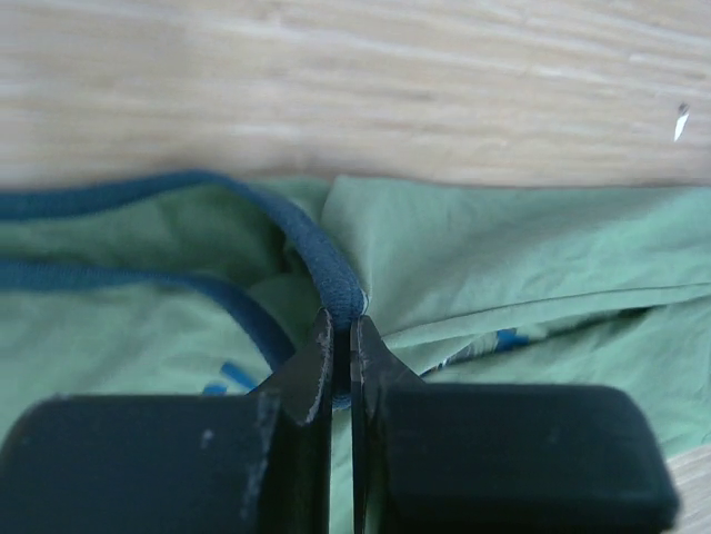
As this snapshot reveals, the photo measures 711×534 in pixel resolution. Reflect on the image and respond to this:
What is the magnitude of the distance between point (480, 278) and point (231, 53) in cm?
17.9

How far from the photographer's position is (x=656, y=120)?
314 millimetres

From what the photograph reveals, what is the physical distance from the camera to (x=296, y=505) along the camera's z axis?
0.176ft

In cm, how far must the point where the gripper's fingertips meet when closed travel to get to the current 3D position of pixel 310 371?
5.6

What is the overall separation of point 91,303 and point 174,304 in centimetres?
3.5

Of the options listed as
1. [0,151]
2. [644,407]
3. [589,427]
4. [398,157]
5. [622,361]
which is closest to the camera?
[589,427]

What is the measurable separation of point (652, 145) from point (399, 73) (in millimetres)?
214

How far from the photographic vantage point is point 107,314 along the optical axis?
0.636 feet

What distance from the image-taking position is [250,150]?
0.207 metres

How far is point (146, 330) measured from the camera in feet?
0.658

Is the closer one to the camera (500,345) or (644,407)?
(500,345)

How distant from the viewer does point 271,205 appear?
175 millimetres

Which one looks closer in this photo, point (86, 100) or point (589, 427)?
point (589, 427)

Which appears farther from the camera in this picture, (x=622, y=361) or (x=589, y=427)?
(x=622, y=361)

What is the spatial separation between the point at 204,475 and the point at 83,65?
20.2cm

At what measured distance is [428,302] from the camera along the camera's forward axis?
0.829 ft

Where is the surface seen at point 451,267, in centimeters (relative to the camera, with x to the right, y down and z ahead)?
(5.6, -0.1, 26.0)

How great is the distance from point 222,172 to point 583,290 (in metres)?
0.248

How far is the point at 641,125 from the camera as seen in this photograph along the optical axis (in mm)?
309

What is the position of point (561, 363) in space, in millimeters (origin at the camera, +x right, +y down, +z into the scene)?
(148, 68, 314)

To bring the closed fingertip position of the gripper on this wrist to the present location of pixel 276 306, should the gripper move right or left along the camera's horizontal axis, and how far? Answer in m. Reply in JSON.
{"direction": "left", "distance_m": 0.035}

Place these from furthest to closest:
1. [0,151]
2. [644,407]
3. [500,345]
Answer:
1. [644,407]
2. [500,345]
3. [0,151]

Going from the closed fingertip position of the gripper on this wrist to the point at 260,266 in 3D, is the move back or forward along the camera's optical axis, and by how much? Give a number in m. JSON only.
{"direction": "forward", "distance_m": 0.066}

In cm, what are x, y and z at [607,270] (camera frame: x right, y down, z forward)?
(17.7, 0.1, 30.6)

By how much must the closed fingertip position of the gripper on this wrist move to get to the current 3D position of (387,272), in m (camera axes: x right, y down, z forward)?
(0.021, -0.017, 0.096)

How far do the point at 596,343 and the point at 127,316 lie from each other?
0.314m

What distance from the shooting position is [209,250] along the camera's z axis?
206 mm
